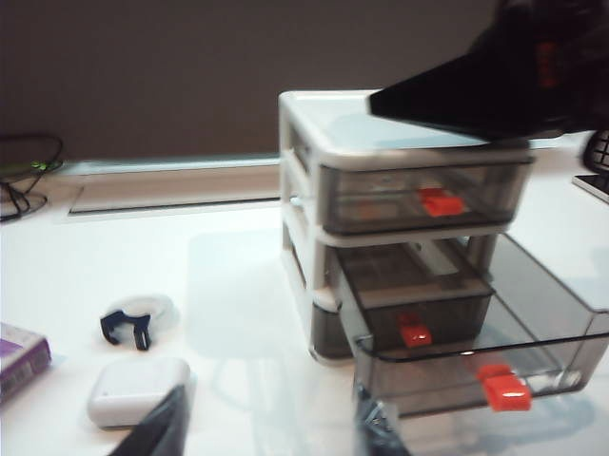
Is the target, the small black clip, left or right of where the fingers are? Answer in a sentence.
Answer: The lateral correction needed for the small black clip is to the left.
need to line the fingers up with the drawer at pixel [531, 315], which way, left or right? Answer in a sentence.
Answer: In the photo, the drawer at pixel [531, 315] is found to the right of the gripper.
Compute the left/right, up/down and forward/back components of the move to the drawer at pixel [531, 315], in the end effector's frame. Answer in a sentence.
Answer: Using the gripper's own axes, the move from the fingertips to the drawer at pixel [531, 315] is 14.5 cm to the right, 10.0 cm down and 14.9 cm forward.
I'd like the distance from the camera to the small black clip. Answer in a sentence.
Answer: The small black clip has a depth from the camera of 33.0 cm.
